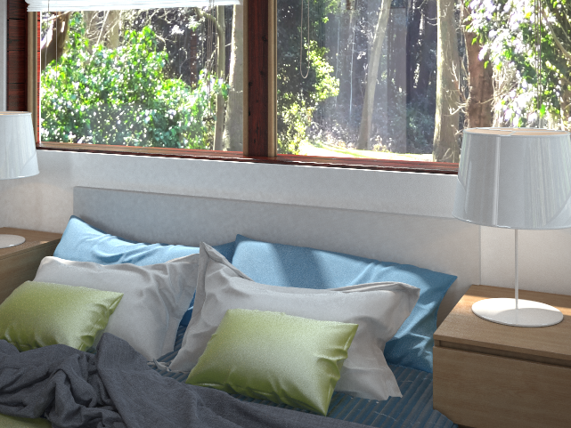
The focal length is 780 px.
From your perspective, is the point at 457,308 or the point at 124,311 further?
the point at 124,311

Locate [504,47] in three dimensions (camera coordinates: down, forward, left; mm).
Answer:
(-631, 2943, -840)

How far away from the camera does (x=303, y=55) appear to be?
3285 millimetres

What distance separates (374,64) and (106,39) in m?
1.37

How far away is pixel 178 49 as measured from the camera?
353 cm

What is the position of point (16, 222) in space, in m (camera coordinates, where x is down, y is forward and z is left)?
(0.05, 3.91, 1.34)

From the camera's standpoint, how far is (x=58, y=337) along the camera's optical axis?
2752mm

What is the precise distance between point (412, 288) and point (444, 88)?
0.83 m

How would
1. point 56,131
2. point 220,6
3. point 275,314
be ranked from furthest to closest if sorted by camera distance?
point 56,131
point 220,6
point 275,314

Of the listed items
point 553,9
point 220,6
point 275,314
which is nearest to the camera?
point 275,314

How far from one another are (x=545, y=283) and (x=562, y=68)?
30.8 inches

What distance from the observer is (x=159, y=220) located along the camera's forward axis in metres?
3.51

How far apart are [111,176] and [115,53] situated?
1.96 feet

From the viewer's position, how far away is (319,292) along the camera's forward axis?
2771mm

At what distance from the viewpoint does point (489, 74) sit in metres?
2.99

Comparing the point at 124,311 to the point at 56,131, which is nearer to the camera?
the point at 124,311

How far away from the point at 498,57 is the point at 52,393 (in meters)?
1.96

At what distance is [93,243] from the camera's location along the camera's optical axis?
3379 millimetres

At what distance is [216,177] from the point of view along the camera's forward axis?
11.1ft

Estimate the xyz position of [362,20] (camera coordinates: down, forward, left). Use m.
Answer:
(-0.79, 3.15, -0.32)

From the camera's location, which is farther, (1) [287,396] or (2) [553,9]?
(2) [553,9]

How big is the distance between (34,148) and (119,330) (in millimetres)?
1103

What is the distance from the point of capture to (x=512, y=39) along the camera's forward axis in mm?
2927
